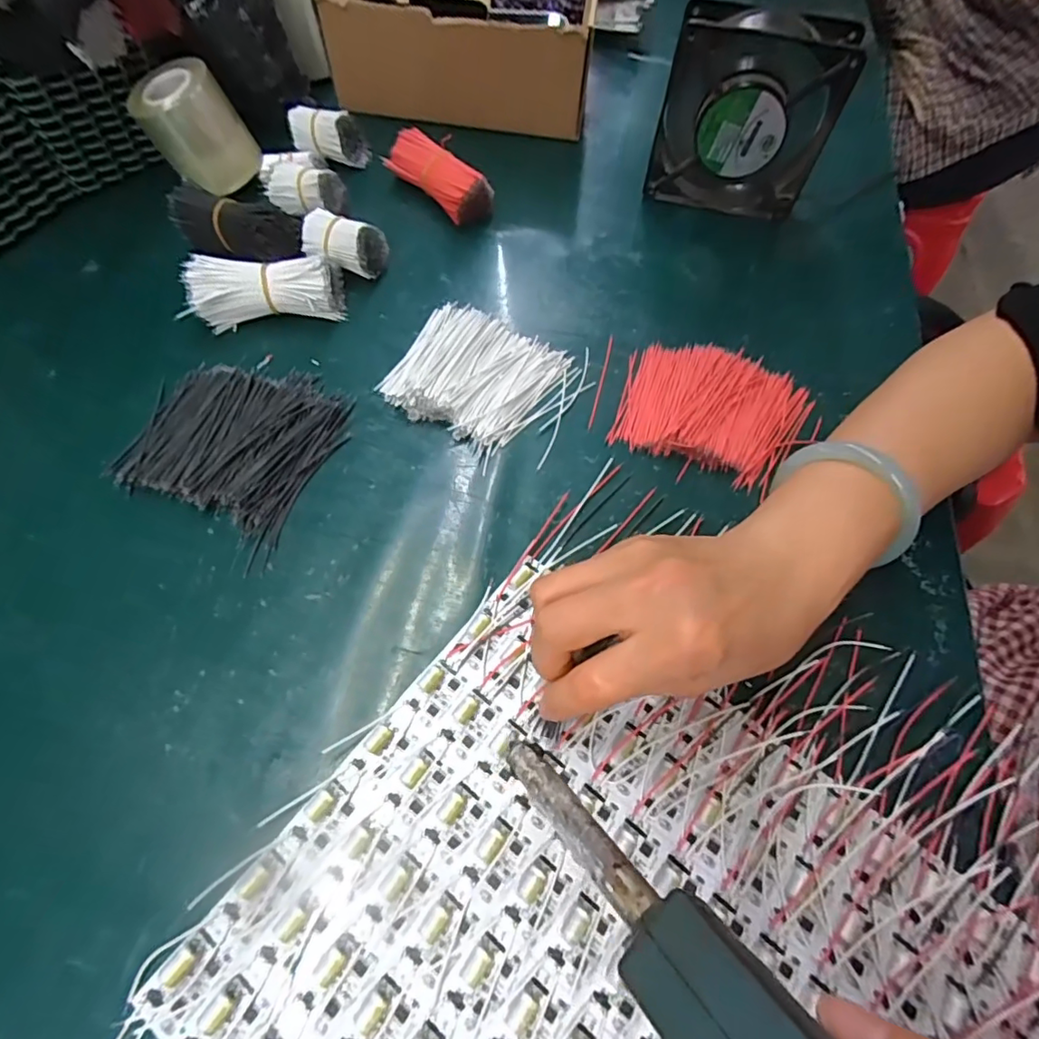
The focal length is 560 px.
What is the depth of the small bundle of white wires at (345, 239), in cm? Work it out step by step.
Edge pixels: (302, 224), (388, 259)
Actual span: about 6.5 cm
Span in pixels = sqrt((388 - 302)^2 + (259 - 224)^2) = 93 px
Depth = focal length * actual span / span in pixels = 560 * 6.5 / 93 = 39.1 cm
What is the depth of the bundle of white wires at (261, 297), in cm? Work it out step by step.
Edge pixels: (185, 294), (345, 297)
Actual span: about 10.6 cm
Span in pixels = sqrt((345 - 185)^2 + (297 - 294)^2) = 160 px
Depth = focal length * actual span / span in pixels = 560 * 10.6 / 160 = 37.1 cm
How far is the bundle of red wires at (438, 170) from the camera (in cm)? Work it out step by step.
Edge pixels: (395, 139), (489, 217)
Actual span: about 9.5 cm
Span in pixels = sqrt((489 - 395)^2 + (217 - 139)^2) = 122 px
Depth = focal length * actual span / span in pixels = 560 * 9.5 / 122 = 43.6 cm
